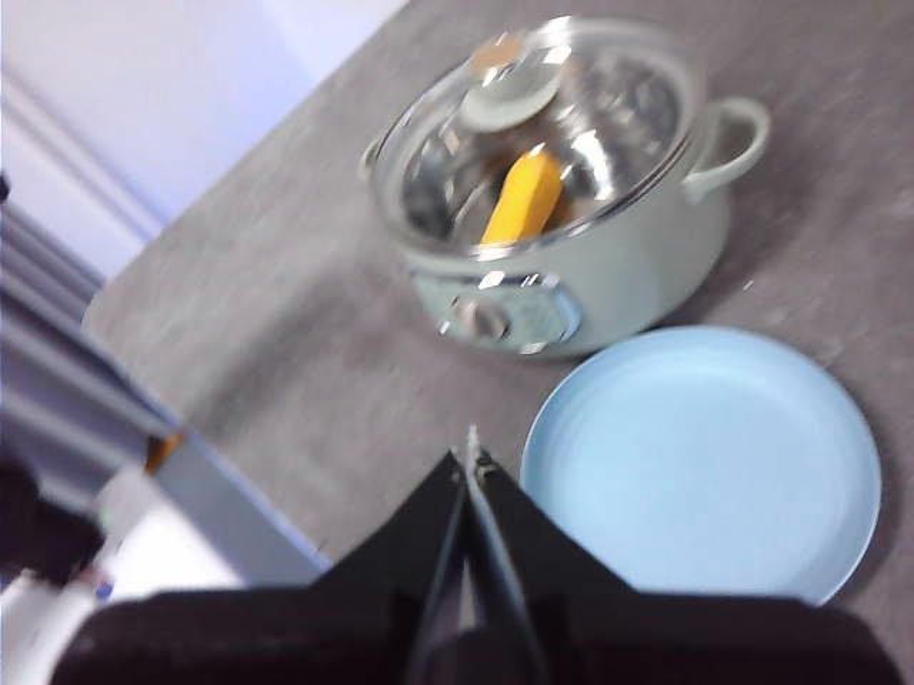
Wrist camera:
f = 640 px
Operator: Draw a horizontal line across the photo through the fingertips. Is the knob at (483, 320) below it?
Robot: No.
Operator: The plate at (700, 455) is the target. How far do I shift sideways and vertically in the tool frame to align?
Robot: 145 mm to the right / 141 mm down.
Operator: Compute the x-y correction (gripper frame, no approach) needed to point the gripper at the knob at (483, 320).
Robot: 11 mm to the right / 70 mm down.
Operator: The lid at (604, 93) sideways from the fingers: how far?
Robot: 105 mm to the right.
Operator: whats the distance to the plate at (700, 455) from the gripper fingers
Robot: 309 mm.
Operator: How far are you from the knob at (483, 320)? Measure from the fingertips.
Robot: 299 mm.
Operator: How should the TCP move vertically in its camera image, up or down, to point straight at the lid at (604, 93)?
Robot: Up.
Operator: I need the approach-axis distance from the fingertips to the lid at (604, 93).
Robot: 415 mm.
